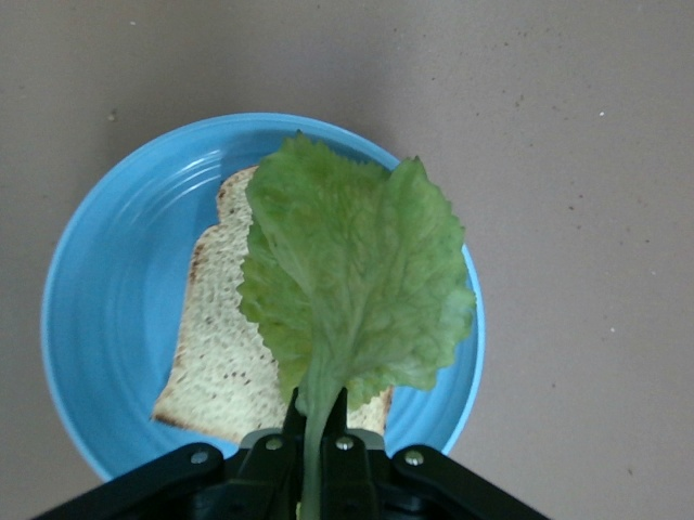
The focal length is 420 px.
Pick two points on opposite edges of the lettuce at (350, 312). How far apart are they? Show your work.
Physical size ≈ 7.9 cm
Edge pixels: (263, 339), (465, 278)
Apparent size = √((465 - 263)² + (339 - 278)²) = 211 px
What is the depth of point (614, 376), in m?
0.21
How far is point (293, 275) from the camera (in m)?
0.14
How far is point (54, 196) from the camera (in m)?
0.20
